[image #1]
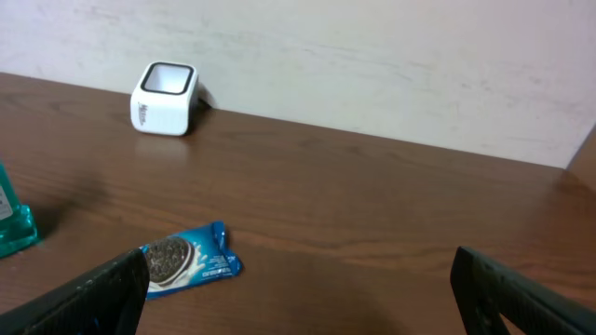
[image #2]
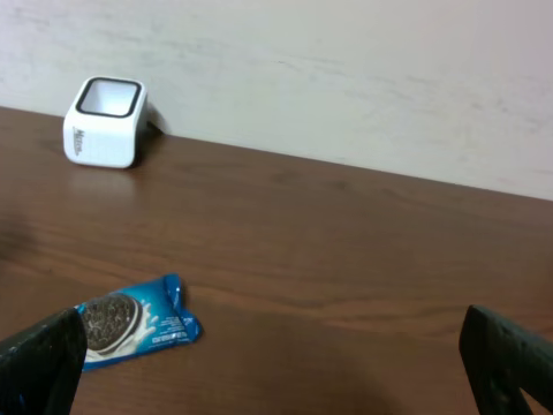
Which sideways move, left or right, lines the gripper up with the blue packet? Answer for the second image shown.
left
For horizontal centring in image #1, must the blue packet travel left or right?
right
